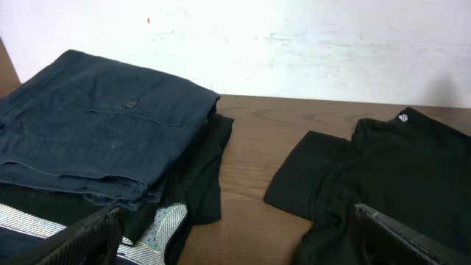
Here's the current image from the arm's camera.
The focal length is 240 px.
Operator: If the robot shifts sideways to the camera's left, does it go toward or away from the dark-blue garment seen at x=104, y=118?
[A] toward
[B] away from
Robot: A
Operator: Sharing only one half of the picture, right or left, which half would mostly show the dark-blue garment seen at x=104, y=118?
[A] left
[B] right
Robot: A
